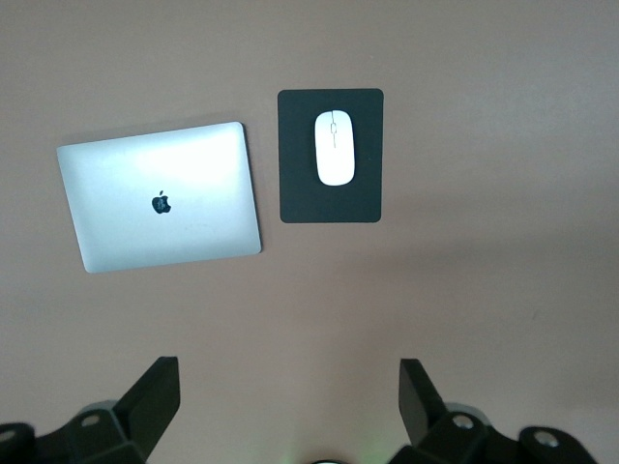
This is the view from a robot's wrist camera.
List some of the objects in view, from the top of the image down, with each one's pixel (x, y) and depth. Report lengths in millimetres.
white computer mouse: [333, 129], 569 mm
silver laptop: [180, 195], 603 mm
black mouse pad: [304, 198], 609 mm

